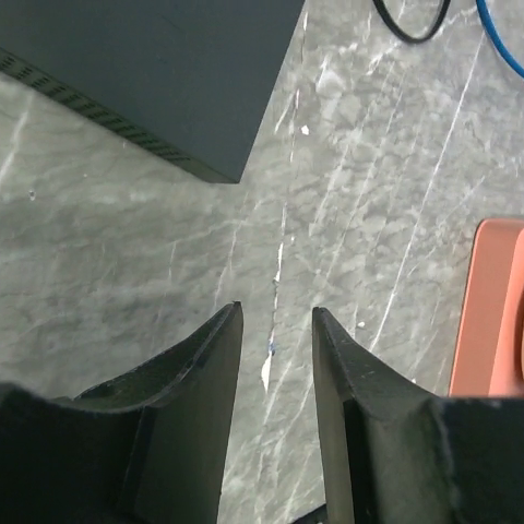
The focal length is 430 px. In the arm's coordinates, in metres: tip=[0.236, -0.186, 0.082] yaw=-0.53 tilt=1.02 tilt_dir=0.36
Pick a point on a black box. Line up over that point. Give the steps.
Black box: at (176, 75)
Going straight down, the gripper lands at: (172, 285)
Gap right in the picture ≈ -0.011 m
Gap up in the picture ≈ 0.085 m
Picture right, in the arm's axes = (cos(yaw), sin(yaw)) = (cos(-0.53), sin(-0.53)) = (0.863, -0.506)
Picture up, in the arm's axes = (-sin(yaw), cos(yaw)) = (0.506, 0.863)
Move = gap right * picture right + gap up * picture up = -0.011 * (0.863, -0.506) + 0.085 * (0.506, 0.863) = (0.034, 0.079) m
New position = tip + move = (0.236, -0.186) + (0.034, 0.079) = (0.270, -0.107) m
Distance to move = sqrt(0.034^2 + 0.079^2) = 0.086 m
Lined up before the move (within 0.02 m)? 0.086 >= 0.02, so no
